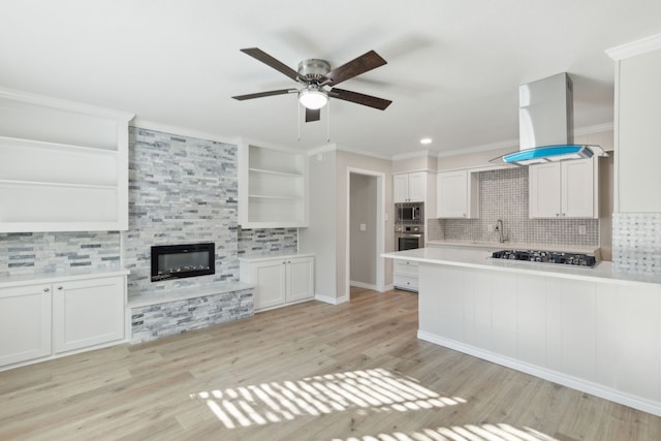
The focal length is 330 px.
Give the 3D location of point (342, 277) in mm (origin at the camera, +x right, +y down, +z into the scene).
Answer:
(187, 894, 5133)

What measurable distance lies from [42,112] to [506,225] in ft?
20.4

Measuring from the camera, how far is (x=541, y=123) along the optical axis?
8.82 feet

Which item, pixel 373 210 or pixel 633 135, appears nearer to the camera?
pixel 633 135

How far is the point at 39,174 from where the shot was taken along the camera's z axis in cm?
333

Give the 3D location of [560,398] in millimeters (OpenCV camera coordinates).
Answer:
(1709, 1321, 2426)

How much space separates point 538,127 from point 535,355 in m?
1.93

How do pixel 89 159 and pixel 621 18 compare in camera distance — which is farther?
pixel 89 159

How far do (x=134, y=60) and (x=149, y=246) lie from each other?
2.27 meters

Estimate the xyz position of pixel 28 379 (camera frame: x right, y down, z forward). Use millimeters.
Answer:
(-2525, 1330, 2727)

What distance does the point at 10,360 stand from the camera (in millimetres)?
2889

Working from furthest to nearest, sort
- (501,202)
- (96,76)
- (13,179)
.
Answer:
(501,202), (13,179), (96,76)

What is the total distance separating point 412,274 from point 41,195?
512 centimetres

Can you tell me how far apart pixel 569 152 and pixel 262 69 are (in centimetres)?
247

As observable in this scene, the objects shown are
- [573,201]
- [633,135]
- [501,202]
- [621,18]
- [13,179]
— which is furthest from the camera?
[501,202]

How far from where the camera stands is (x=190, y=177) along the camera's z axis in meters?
4.30

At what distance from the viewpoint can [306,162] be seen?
216 inches

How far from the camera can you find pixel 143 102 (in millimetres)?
3270

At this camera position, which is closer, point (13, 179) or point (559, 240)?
point (13, 179)

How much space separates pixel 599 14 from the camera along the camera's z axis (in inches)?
73.1

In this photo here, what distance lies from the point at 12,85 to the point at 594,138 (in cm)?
623

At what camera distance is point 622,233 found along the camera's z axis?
2.37 metres

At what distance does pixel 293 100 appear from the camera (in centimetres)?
319
